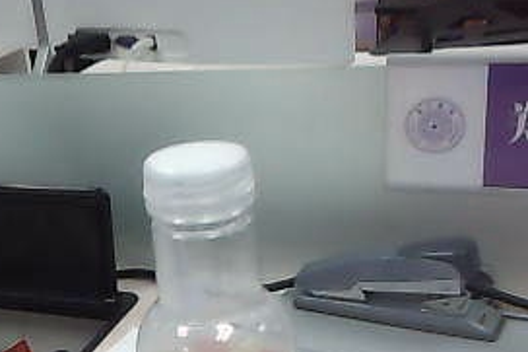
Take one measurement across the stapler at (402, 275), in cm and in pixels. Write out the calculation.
Actual size ≈ 5.1 cm
Endpoints: (395, 325), (407, 248)
Size in pixels = √((407 − 395)² + (325 − 248)²) = 78 px
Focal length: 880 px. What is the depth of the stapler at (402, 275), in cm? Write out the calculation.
Distance from the camera = focal length × actual size / size in pixels = 880 × 5.1 / 78 = 57.5 cm
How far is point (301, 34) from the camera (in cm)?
71.4
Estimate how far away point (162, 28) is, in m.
0.776
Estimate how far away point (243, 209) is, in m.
0.317
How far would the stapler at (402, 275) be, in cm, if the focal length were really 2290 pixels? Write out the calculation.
Distance from the camera = focal length × actual size / size in pixels = 2290 × 5.1 / 78 = 149.7 cm
